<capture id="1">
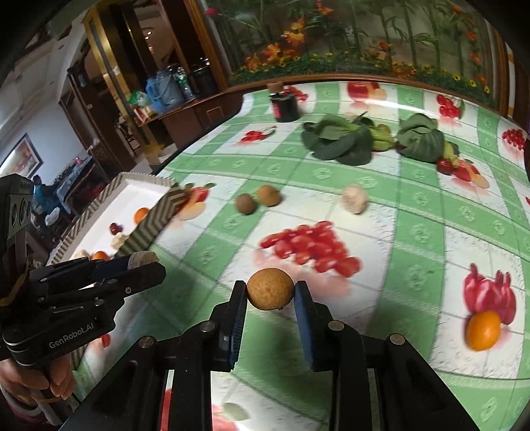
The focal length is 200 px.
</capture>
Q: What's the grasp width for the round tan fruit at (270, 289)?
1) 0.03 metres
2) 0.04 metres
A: 1) 0.03 metres
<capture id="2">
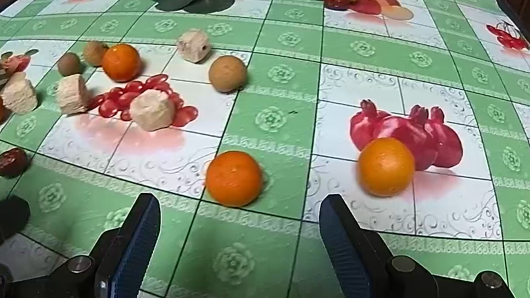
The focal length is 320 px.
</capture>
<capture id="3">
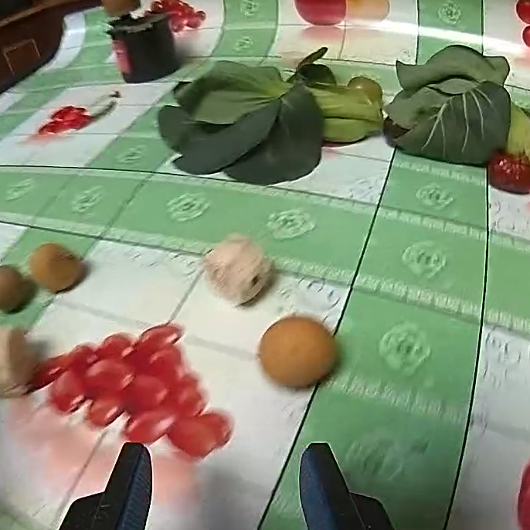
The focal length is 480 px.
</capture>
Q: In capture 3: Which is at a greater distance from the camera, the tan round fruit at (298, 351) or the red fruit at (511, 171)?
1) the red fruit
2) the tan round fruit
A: 1) the red fruit
